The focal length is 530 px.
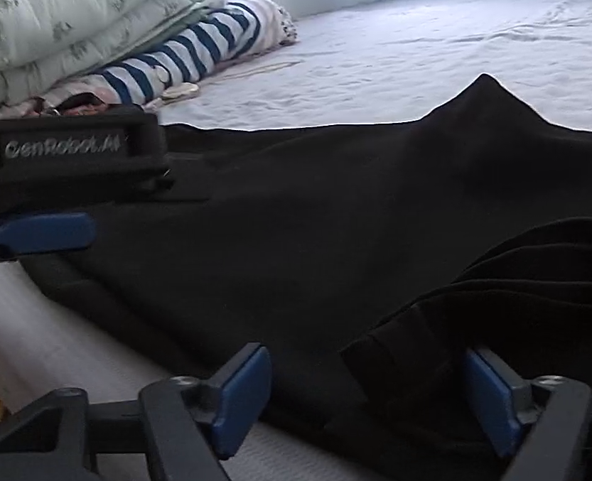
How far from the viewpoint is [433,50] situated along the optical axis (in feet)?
2.327

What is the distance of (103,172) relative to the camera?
0.456ft

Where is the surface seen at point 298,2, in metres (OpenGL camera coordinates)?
(-0.008, 0.853, -1.780)

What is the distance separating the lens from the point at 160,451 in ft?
0.237

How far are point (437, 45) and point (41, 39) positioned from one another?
1.931 ft

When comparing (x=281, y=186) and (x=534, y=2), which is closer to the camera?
(x=281, y=186)

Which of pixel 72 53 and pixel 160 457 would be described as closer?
pixel 160 457

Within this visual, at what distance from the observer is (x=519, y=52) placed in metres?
0.584

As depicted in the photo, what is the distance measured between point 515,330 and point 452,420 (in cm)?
3.3

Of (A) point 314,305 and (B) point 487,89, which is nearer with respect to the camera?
(A) point 314,305

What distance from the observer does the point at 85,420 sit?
8.2cm

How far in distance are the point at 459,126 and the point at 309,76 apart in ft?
1.446

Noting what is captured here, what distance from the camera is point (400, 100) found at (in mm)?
490

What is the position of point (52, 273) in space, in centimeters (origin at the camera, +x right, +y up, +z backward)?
(-15.2, -2.1, -30.5)

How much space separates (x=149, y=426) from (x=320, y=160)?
10.71 inches

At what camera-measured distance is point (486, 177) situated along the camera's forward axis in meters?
0.273

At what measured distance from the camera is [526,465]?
0.204 ft

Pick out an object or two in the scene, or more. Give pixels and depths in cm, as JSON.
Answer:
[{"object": "pants", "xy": [445, 201], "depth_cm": 26.8}]
